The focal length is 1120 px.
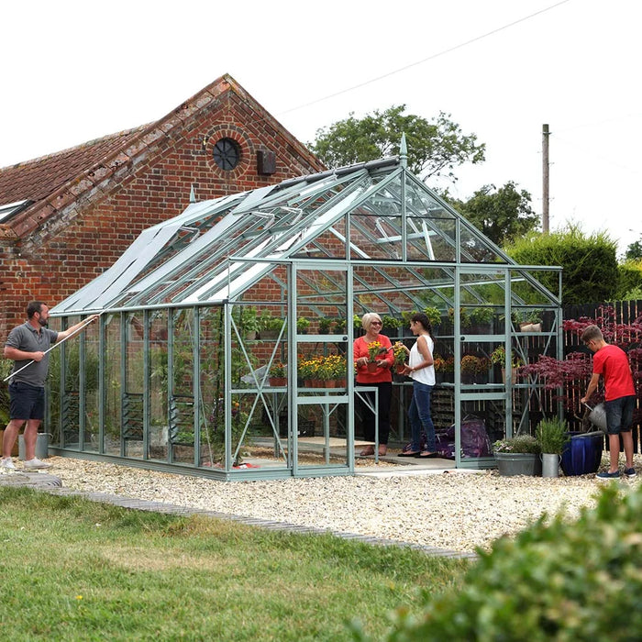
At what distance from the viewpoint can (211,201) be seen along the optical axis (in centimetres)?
1625

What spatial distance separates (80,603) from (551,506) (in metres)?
4.94

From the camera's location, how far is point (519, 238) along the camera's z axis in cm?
2117

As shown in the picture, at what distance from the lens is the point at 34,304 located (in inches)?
518

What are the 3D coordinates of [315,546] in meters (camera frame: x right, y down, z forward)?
(-0.04, 1.42, 7.07)

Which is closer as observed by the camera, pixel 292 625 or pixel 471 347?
pixel 292 625

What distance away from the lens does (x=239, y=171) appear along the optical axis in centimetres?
1823

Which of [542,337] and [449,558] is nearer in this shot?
[449,558]

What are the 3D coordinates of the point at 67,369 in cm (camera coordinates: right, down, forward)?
(-340, 65, 1504)

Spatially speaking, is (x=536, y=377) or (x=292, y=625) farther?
(x=536, y=377)

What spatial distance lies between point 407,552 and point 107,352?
7997 mm

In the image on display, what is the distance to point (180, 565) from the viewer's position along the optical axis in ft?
21.8

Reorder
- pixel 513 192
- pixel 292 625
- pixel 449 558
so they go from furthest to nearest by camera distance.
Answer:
pixel 513 192, pixel 449 558, pixel 292 625

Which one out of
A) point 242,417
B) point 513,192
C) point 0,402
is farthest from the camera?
point 513,192

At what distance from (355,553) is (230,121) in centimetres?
1236

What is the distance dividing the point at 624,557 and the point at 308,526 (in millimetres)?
5778

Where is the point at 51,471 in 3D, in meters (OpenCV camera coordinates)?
(-3.13, 1.75, 13.05)

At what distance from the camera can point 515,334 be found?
13.4m

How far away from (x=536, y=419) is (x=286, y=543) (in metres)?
6.78

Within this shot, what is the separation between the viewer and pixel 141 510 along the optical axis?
859cm

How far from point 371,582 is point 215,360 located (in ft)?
19.6

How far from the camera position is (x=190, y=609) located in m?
5.56

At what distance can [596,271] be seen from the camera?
1816 centimetres
